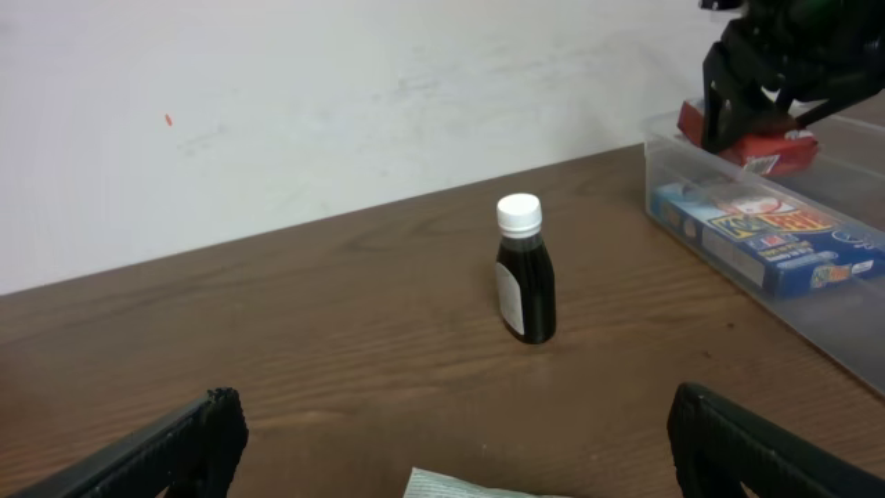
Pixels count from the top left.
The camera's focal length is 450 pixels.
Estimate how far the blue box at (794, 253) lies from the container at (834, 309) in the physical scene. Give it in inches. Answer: 1.7 inches.
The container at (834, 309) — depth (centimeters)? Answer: 27.6 centimeters.
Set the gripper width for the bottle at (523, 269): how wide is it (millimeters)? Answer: 39 millimeters.
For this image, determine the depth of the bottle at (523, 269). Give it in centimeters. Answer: 31.3 centimeters.
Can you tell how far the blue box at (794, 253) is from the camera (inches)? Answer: 11.9 inches.
